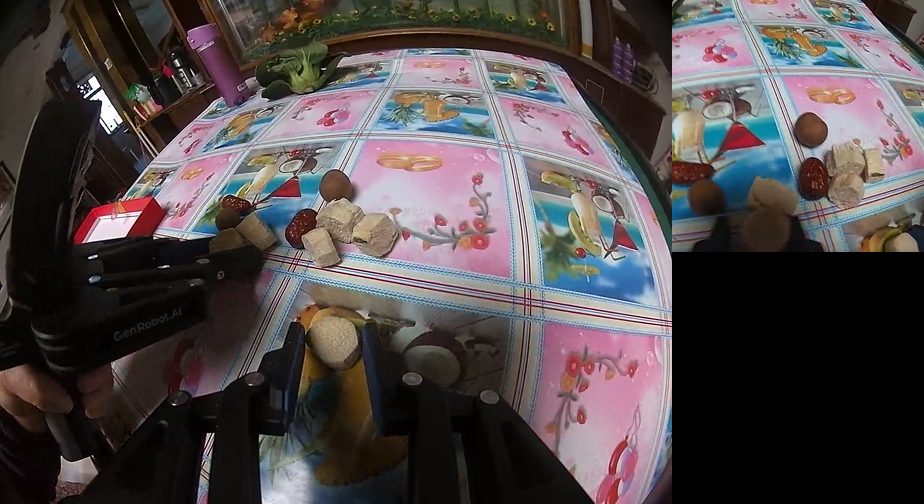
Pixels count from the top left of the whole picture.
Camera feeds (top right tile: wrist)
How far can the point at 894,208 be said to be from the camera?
0.143 metres

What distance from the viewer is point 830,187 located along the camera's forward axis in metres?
0.128

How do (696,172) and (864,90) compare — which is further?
(864,90)

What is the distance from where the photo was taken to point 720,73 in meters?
0.200

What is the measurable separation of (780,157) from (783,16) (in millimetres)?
290

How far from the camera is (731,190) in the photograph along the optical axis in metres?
0.125

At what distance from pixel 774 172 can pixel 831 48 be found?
0.213m

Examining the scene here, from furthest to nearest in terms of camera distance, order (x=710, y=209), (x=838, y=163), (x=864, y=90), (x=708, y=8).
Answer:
(x=708, y=8), (x=864, y=90), (x=838, y=163), (x=710, y=209)

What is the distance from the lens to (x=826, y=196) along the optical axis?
137 millimetres

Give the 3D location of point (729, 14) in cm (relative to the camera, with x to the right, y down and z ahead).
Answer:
(-10.3, -19.4, 32.1)

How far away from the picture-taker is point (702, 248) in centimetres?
7.5

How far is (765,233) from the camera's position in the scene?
0.092 meters

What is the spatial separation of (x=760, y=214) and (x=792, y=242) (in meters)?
0.020

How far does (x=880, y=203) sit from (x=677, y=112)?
17.3 cm

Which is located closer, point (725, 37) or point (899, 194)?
point (899, 194)

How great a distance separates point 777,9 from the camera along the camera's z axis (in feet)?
1.194

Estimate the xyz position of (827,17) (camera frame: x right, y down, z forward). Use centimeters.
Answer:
(6.5, -21.2, 38.3)
